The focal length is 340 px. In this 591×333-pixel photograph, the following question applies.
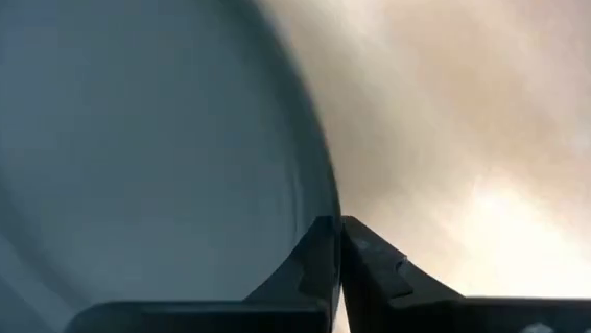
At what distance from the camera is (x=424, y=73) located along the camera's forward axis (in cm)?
10.7

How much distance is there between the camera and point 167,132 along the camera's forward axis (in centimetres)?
14.1

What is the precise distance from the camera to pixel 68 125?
0.149 metres

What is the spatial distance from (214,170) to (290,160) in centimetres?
3.3

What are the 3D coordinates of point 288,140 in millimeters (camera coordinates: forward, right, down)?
(134, -2, -10)

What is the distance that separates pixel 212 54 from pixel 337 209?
7.6cm

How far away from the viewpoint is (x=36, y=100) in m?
0.149

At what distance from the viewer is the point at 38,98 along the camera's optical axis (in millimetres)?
148

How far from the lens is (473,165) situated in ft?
0.366

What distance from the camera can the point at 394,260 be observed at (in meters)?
0.073

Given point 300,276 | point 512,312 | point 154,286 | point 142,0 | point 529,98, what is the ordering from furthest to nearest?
point 154,286 > point 142,0 > point 529,98 > point 300,276 > point 512,312

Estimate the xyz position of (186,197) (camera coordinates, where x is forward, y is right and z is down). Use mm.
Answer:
(147, -47, 14)

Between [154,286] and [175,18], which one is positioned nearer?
[175,18]

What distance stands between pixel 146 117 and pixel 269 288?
0.106m

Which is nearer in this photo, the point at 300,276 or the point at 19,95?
the point at 300,276

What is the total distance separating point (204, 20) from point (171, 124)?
4.3cm

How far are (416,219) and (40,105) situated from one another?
16.5 centimetres

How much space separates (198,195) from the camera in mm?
146

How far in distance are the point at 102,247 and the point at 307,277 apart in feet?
0.451

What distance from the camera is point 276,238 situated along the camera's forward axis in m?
0.144

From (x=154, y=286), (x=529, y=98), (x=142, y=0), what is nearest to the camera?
(x=529, y=98)

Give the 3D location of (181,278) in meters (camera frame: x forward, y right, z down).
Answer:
(0.158, -0.053, 0.052)

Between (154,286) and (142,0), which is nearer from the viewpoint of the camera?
(142,0)
